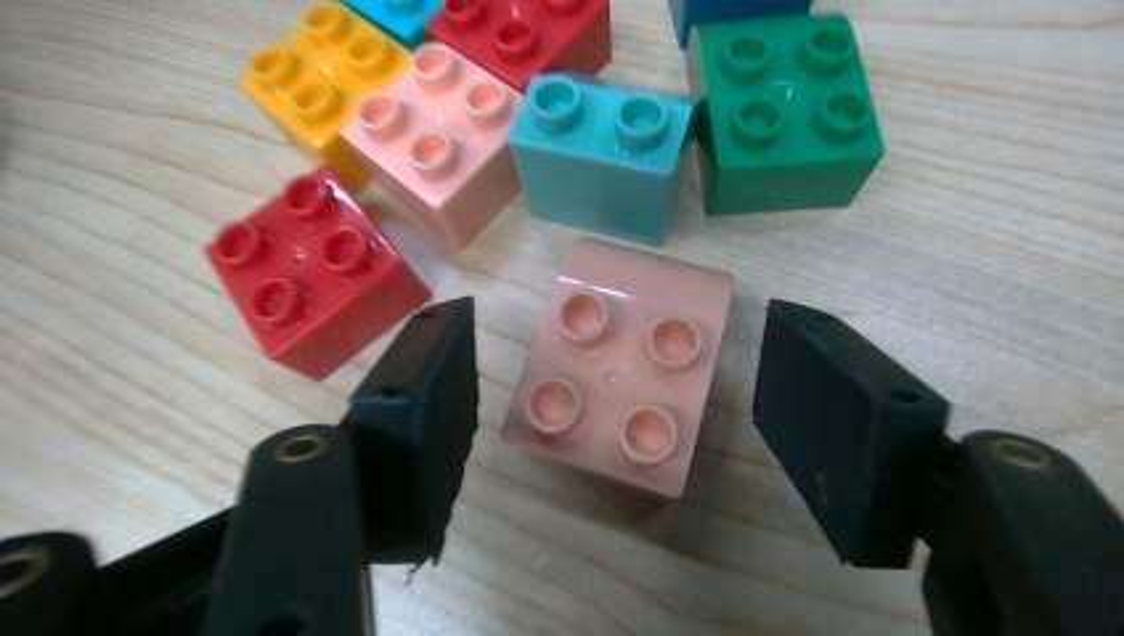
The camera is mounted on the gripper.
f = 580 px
the tabletop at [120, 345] camera depth ... 13.4 cm
the tabletop / the pink brick at [618, 364] distance ... 12.1 cm
the pink brick camera depth ... 9.1 cm
the pink brick physical width ... 2.8 cm
